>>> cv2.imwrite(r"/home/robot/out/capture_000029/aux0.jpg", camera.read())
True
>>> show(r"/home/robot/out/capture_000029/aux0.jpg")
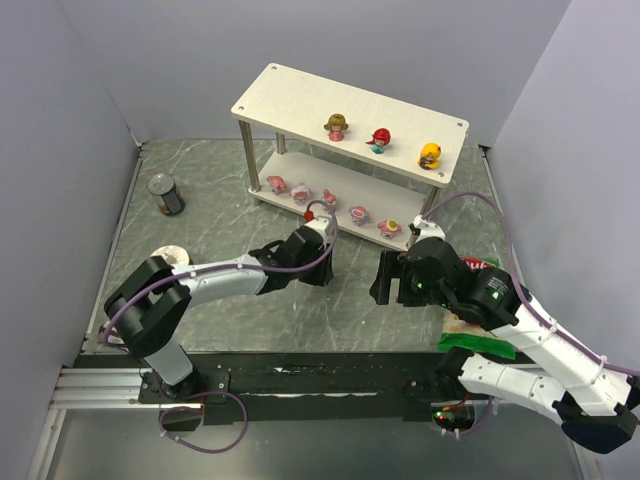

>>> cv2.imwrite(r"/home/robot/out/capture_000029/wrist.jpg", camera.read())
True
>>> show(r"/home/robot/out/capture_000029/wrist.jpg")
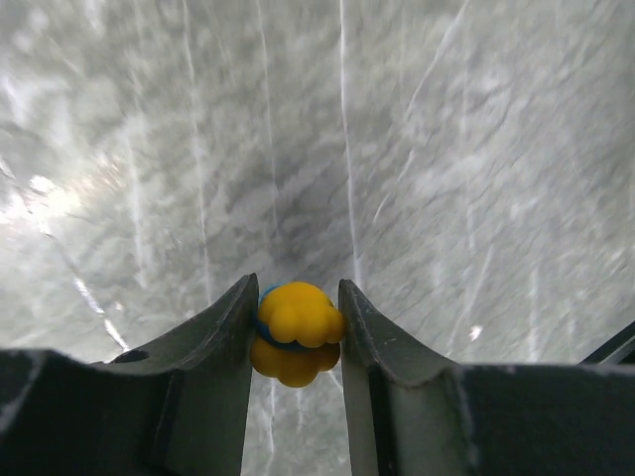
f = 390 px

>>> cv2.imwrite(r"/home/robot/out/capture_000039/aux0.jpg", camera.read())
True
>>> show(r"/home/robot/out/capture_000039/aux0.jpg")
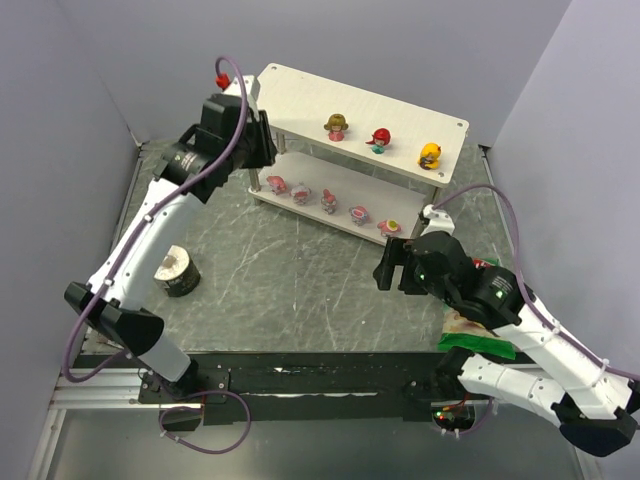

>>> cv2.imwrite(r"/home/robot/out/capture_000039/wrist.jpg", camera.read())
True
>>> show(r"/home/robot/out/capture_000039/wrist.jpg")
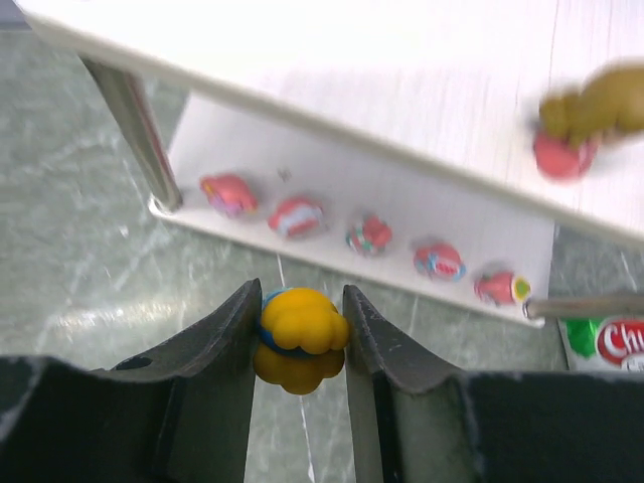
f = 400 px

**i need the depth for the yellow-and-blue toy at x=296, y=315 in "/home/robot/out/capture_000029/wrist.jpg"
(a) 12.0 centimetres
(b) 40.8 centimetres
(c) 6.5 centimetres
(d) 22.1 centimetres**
(a) 12.0 centimetres

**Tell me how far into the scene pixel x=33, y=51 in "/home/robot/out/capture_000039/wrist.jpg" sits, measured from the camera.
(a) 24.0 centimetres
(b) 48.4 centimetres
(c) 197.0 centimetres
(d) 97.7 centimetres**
(b) 48.4 centimetres

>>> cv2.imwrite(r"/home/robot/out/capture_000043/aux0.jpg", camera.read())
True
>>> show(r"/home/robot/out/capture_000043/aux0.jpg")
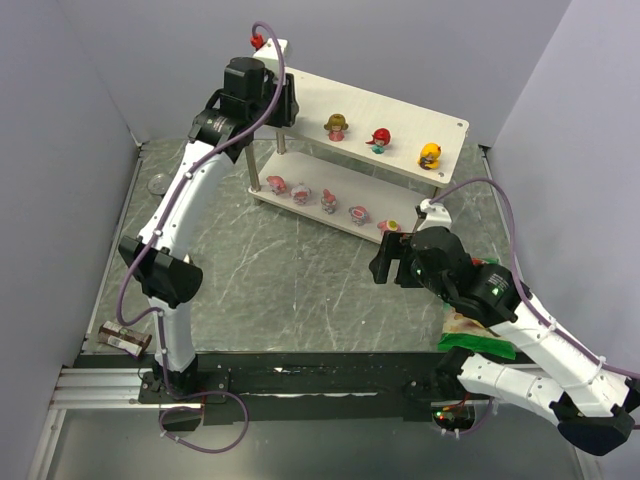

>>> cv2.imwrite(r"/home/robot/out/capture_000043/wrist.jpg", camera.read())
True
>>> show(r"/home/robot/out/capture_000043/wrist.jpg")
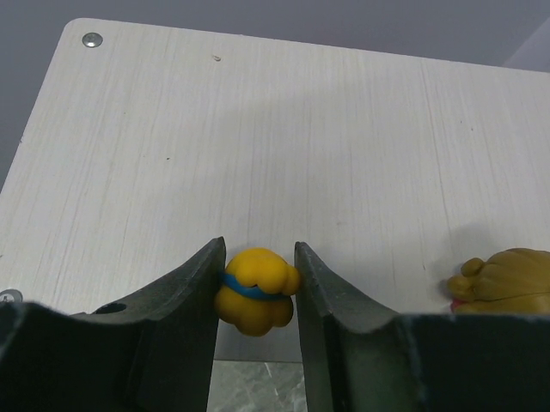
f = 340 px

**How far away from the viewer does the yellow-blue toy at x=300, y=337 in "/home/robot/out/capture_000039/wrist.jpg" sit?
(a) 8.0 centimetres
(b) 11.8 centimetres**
(b) 11.8 centimetres

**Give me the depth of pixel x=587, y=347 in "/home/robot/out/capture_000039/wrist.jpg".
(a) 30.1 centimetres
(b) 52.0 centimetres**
(b) 52.0 centimetres

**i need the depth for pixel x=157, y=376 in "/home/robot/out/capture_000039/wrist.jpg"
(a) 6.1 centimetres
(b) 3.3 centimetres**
(a) 6.1 centimetres

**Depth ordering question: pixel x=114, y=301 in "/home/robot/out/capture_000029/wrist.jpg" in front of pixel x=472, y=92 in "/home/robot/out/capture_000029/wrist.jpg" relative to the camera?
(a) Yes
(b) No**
(a) Yes

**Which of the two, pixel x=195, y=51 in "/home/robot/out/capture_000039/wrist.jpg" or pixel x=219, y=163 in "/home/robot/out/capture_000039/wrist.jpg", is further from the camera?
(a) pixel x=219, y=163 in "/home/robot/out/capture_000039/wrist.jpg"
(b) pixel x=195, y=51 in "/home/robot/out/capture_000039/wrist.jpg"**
(a) pixel x=219, y=163 in "/home/robot/out/capture_000039/wrist.jpg"

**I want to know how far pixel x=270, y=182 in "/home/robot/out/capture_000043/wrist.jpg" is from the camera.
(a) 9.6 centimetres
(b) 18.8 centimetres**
(b) 18.8 centimetres

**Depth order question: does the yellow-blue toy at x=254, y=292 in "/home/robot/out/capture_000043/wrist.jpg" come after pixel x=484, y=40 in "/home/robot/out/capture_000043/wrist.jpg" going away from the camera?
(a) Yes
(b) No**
(b) No

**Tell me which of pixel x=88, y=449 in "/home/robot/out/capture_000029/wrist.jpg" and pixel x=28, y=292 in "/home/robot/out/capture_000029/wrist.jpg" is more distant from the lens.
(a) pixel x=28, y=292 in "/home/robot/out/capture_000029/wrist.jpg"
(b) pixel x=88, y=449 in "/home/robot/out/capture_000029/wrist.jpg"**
(a) pixel x=28, y=292 in "/home/robot/out/capture_000029/wrist.jpg"

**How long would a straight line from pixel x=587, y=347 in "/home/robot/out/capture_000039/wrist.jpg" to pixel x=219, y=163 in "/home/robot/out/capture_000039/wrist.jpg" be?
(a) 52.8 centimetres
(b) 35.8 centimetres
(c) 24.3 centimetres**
(a) 52.8 centimetres

